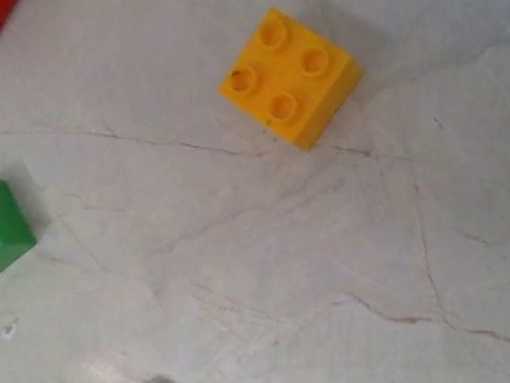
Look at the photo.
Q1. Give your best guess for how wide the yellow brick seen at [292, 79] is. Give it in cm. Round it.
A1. 3 centimetres

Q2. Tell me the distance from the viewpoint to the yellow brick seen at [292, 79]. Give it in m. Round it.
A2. 0.18 metres

